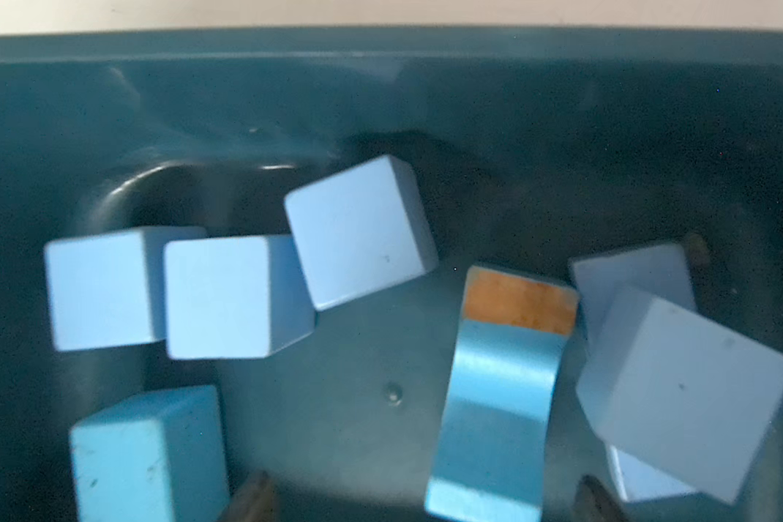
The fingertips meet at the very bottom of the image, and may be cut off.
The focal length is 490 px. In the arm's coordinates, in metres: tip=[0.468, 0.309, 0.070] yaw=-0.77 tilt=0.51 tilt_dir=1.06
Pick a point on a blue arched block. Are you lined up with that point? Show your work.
Blue arched block: pixel (500, 396)
Spot straight below the gripper: (448, 444)
Gap right in the image ≈ 0.014 m
Gap up in the image ≈ 0.010 m
Image right, in the arm's axes = (cos(yaw), sin(yaw)) = (cos(-0.77), sin(-0.77)) = (0.718, -0.696)
Image up, in the arm's axes = (-sin(yaw), cos(yaw)) = (0.696, 0.718)
Move = gap right * image right + gap up * image up = 0.014 * (0.718, -0.696) + 0.010 * (0.696, 0.718) = (0.017, -0.003) m
New position = tip + move = (0.468, 0.309) + (0.017, -0.003) = (0.485, 0.306) m
Length of the move = sqrt(0.017^2 + (-0.003)^2) = 0.017 m
Lined up (within 0.02 m)? 0.017 < 0.02, so yes
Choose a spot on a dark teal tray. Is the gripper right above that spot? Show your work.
Dark teal tray: pixel (409, 46)
Spot straight below the gripper: (448, 444)
Gap right in the image ≈ -0.004 m
Gap up in the image ≈ 0.080 m
Image right, in the arm's axes = (cos(yaw), sin(yaw)) = (cos(-0.77), sin(-0.77)) = (0.718, -0.696)
Image up, in the arm's axes = (-sin(yaw), cos(yaw)) = (0.696, 0.718)
Move = gap right * image right + gap up * image up = -0.004 * (0.718, -0.696) + 0.080 * (0.696, 0.718) = (0.053, 0.060) m
New position = tip + move = (0.468, 0.309) + (0.053, 0.060) = (0.521, 0.369) m
Length of the move = sqrt(0.053^2 + 0.060^2) = 0.080 m
Lined up (within 0.02 m)? 0.080 >= 0.02, so no
